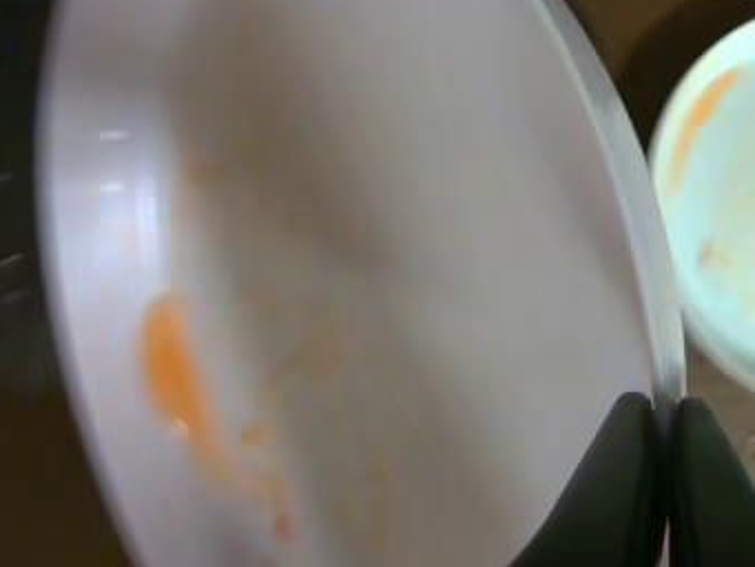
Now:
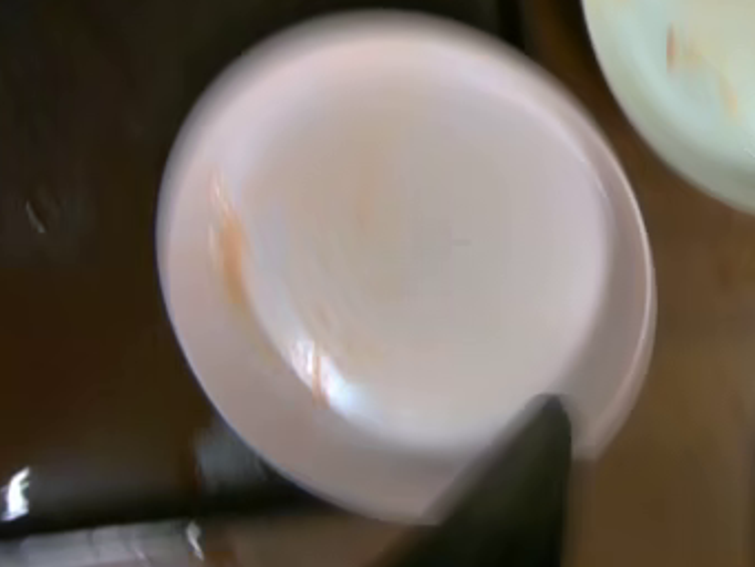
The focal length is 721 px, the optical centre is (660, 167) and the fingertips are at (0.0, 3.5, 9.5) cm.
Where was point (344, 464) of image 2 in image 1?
out of view
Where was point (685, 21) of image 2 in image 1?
[720, 232]
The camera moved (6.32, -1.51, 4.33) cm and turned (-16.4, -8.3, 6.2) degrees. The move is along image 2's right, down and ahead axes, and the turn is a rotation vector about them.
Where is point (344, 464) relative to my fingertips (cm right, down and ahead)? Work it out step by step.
Same point in image 1: out of view, so can't triangulate
Depth ~ 29.5 cm
Right of the camera = (x - centre x) * depth / focal length = (344 - 660) * 29.5 / 721 = -12.9 cm
Down from the camera = (y - centre y) * depth / focal length = (464 - 167) * 29.5 / 721 = 12.2 cm
From the fingertips = (right, down, depth) - fingertips = (-12.9, 12.2, 29.5) - (0.0, 3.5, 9.5) = (-12.9, 8.7, 20.0) cm
Between the fingers? no
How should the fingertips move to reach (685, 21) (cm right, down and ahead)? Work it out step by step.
Same point in image 1: (720, 232)
Lens distortion: small
Without the rotation = (720, 232) rotated by (16.4, 8.3, -6.2) degrees = (825, 10)
Parallax in x = 825 - 685 = 140 px
Pixels from centre = 825 - 660 = 165 px
Depth = (focal length * move right - pixels from centre * move ahead) / parallax = (721 * 6.32 - 165 * 4.33) / 140 = (4556.72 - 714.45) / 140 = 3842.27 / 140 = 27.4 cm
Right of the camera = (x - centre x) * depth / focal length = (685 - 660) * 27.4 / 721 = 1.0 cm
Down from the camera = (y - centre y) * depth / focal length = (21 - 167) * 27.4 / 721 = -5.5 cm
From the fingertips = (right, down, depth) - fingertips = (1.0, -5.5, 27.4) - (0.0, 3.5, 9.5) = (1.0, -9.0, 17.9) cm
Between the fingers? no
